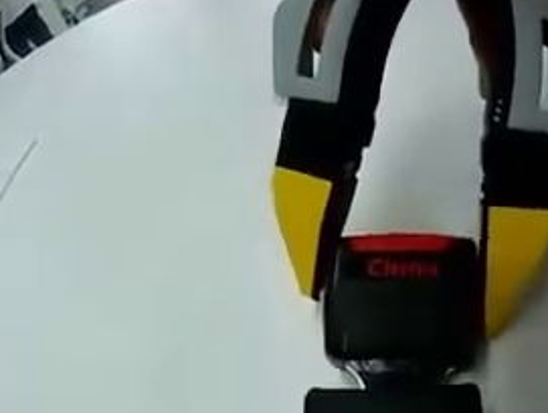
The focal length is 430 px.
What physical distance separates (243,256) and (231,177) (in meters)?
0.054

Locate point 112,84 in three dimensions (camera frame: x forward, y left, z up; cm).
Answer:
(38.4, 15.8, 12.4)

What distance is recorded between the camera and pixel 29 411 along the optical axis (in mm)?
181

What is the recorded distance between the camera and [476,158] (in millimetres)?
187

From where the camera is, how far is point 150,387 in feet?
0.538

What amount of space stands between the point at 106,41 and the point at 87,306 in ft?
1.376

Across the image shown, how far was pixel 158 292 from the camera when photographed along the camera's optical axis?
19.4 cm

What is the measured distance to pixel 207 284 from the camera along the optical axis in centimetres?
18.7

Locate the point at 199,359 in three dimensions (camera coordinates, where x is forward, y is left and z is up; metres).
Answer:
(0.164, 0.032, -0.059)

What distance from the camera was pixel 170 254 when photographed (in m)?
0.207

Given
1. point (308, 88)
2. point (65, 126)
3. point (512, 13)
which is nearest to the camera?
point (512, 13)

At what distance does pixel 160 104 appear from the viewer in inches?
12.31

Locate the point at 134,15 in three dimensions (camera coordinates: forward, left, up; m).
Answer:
(0.548, 0.208, 0.277)

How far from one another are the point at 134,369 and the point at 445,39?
270mm

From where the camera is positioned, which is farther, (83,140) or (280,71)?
(83,140)

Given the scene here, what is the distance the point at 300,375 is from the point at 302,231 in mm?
52

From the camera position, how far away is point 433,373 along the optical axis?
4.52 inches

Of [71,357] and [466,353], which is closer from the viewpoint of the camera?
[466,353]

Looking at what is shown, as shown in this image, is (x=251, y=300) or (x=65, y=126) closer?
(x=251, y=300)

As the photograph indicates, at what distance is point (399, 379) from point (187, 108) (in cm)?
23.6

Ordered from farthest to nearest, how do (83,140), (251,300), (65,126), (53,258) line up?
(65,126) → (83,140) → (53,258) → (251,300)

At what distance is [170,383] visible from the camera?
0.162 metres

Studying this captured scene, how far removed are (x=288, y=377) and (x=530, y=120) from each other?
11.8 cm
